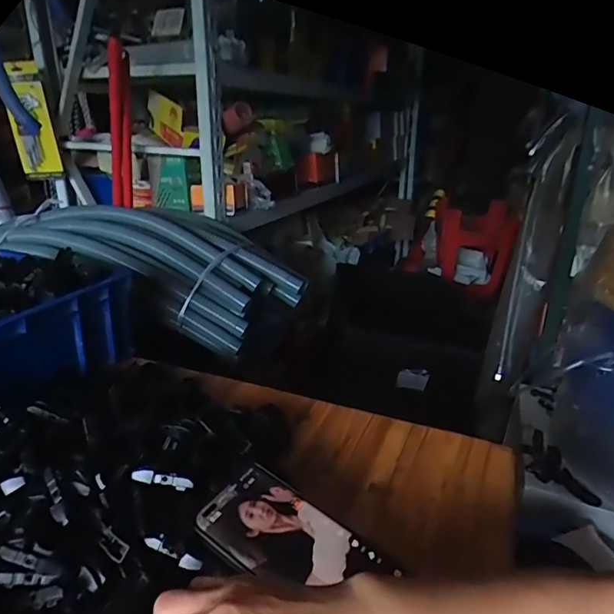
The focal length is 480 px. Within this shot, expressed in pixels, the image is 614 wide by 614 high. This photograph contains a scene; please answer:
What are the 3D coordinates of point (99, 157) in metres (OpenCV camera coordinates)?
(-0.521, -0.376, 1.199)

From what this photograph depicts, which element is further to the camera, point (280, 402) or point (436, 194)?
point (436, 194)

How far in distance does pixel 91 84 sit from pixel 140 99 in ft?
0.781

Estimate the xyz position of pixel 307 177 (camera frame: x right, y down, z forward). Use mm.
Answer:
(0, -414, 1529)

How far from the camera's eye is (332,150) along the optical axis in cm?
147.9

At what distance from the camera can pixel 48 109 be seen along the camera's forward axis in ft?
3.612

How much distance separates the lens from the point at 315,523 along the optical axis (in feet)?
1.256

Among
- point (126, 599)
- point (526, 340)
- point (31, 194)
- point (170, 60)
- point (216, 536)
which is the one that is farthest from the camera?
point (31, 194)

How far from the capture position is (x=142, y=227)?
2.947 ft

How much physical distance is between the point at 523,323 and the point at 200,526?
1.067 metres

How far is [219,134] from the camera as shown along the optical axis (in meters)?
1.013

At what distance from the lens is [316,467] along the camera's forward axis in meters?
0.473

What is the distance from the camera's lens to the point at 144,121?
53.06 inches

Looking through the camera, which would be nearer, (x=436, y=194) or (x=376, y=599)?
(x=376, y=599)

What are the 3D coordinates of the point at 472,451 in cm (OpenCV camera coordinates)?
(17.7, 15.5, 52.1)

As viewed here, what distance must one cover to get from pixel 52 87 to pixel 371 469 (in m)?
1.147

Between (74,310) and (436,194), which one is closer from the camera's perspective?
(74,310)

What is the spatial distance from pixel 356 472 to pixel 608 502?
0.533 meters

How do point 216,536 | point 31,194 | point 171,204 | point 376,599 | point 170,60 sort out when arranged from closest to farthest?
point 376,599
point 216,536
point 170,60
point 171,204
point 31,194

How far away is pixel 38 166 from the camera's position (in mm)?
1158

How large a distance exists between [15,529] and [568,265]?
1137mm

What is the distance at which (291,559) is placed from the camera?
14.07 inches

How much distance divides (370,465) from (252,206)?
809mm
